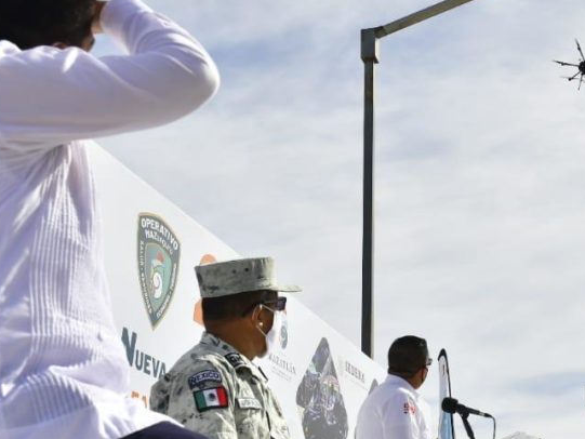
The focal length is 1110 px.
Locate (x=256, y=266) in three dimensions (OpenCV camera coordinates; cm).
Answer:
(-13, 18, 425)

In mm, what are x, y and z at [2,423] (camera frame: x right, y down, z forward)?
(-383, 271, 1527)

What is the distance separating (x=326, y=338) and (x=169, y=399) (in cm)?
497

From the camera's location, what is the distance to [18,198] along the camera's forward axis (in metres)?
1.70

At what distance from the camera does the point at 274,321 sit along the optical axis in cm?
431

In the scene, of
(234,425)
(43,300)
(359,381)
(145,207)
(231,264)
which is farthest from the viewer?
(359,381)

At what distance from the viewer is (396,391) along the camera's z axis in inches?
249

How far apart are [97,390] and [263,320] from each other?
8.61 ft

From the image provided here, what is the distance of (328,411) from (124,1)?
6727mm

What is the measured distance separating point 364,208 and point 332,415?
303cm

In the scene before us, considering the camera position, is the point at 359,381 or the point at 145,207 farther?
the point at 359,381

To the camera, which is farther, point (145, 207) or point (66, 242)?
point (145, 207)

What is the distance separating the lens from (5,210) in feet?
5.52

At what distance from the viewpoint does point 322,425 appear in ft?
27.0

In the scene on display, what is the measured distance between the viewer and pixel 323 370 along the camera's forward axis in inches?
331

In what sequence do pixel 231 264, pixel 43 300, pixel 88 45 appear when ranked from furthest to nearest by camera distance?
pixel 231 264 → pixel 88 45 → pixel 43 300

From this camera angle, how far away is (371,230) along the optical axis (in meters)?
11.0

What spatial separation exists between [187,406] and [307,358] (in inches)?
177

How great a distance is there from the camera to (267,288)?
13.9ft

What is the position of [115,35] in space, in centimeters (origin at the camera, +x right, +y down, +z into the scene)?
(-30, -31, 194)

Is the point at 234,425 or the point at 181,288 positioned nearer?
the point at 234,425

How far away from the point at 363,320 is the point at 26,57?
905 centimetres

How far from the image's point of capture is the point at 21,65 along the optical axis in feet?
5.58
